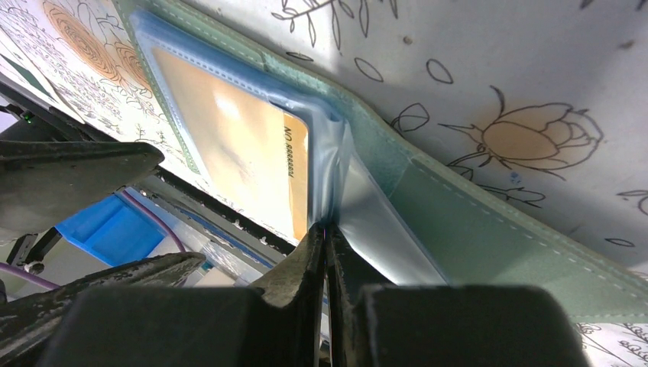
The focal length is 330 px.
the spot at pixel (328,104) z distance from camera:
8.4cm
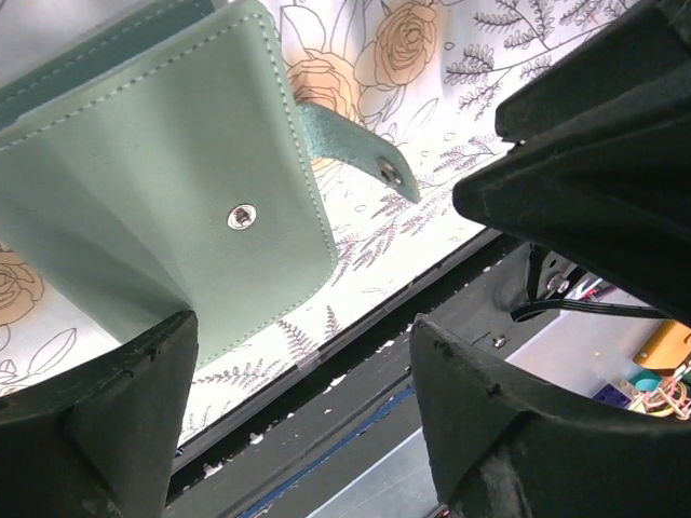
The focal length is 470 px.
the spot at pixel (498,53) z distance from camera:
18.4cm
